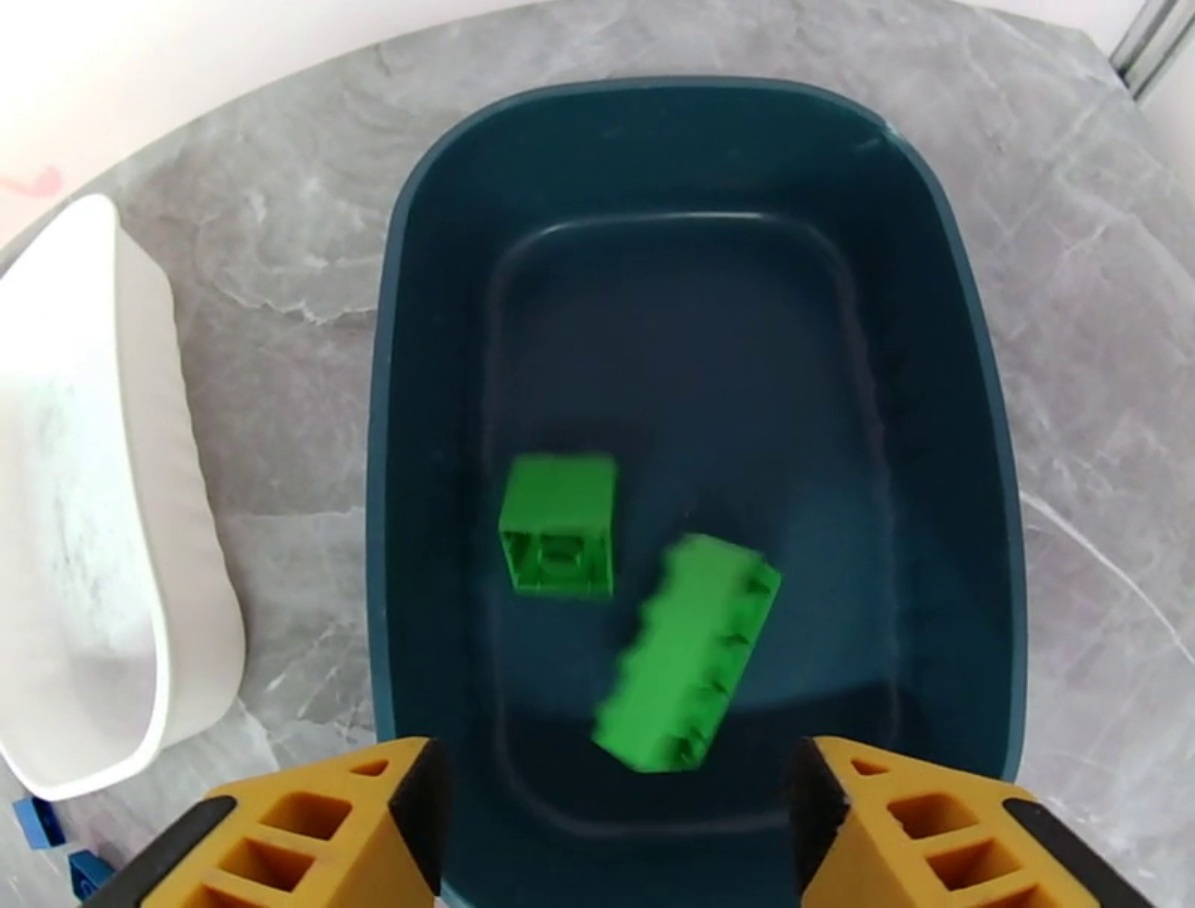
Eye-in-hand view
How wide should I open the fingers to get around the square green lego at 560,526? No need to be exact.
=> 31 millimeters
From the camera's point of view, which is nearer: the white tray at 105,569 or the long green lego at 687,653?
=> the long green lego
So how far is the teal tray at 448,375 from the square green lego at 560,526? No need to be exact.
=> 60 millimeters
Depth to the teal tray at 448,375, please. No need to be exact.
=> 188 millimeters
